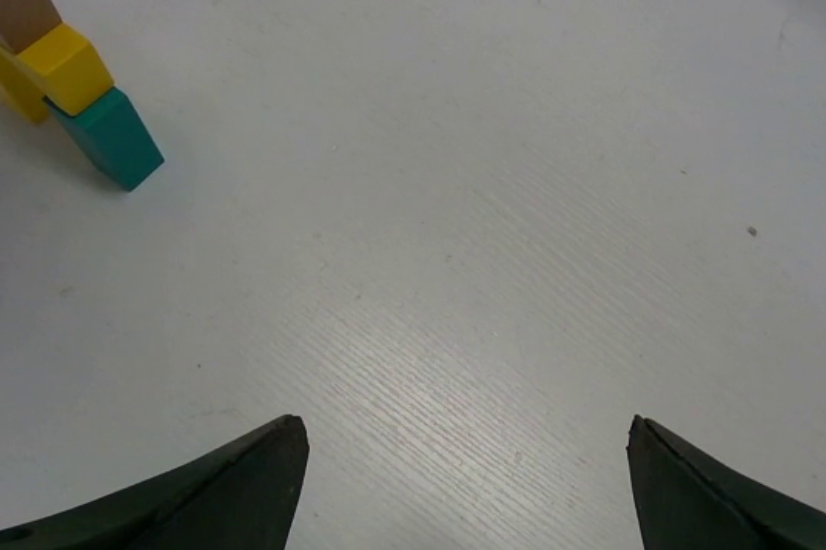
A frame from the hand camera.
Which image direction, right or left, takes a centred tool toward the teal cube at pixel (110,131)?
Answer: left
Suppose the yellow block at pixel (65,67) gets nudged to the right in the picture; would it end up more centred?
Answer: yes
